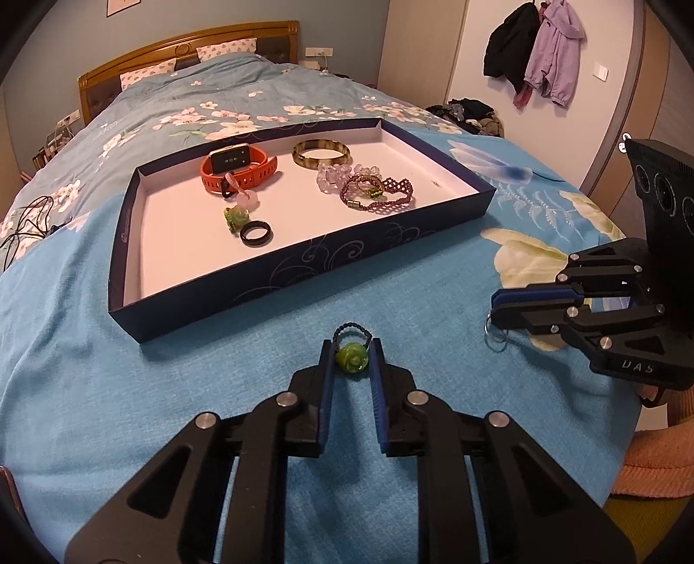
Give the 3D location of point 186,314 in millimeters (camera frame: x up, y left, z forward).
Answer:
(-19, 87, 122)

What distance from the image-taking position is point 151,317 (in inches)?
4.26

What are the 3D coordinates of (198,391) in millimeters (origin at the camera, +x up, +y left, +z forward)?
(-55, 73, 106)

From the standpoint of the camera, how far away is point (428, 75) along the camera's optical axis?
63.22 inches

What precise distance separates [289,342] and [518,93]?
5.847 feet

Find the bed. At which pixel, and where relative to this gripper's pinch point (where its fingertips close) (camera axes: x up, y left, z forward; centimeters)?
(217, 391), offset (-1.9, 6.3, -2.2)

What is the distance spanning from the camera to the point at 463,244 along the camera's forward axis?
0.648 feet

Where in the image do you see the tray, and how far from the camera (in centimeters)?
(260, 282), 13.7 centimeters

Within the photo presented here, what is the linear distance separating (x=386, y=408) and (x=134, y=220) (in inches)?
8.77

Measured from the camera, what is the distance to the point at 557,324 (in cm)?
10.8

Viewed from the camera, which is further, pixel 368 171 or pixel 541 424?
pixel 368 171

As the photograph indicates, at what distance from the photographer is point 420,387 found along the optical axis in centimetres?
12.3

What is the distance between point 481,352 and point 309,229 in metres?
0.14

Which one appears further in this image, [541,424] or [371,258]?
[371,258]

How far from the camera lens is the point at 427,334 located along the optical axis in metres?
0.14

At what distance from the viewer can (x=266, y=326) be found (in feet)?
0.45

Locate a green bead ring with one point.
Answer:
[351,359]

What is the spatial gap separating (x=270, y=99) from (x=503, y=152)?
0.81 m

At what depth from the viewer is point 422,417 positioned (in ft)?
0.23

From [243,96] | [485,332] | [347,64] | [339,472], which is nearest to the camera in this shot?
[339,472]
